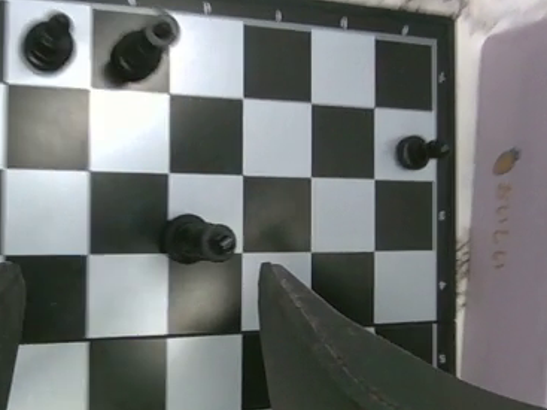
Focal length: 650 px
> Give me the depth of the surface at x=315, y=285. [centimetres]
About 28.1 centimetres
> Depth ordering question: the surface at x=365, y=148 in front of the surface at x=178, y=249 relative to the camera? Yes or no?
No
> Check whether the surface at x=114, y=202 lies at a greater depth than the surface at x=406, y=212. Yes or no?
No
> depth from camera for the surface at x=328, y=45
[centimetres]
About 28.5 centimetres
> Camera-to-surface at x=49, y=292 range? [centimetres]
About 23.1 centimetres
